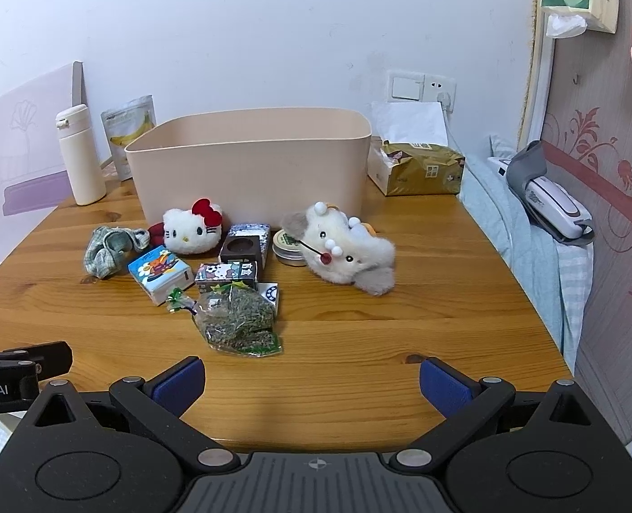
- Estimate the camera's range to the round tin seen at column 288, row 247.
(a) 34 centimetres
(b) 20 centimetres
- (a) 34 centimetres
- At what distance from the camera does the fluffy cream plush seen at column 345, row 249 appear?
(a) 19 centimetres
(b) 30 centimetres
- (b) 30 centimetres
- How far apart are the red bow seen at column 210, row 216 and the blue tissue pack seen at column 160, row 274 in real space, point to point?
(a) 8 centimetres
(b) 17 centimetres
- (a) 8 centimetres
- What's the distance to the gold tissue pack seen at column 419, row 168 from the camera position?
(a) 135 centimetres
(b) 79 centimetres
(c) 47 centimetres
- (c) 47 centimetres
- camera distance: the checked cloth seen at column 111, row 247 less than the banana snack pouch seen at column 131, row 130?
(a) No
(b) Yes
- (b) Yes
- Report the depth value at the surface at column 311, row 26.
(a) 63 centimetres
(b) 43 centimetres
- (a) 63 centimetres
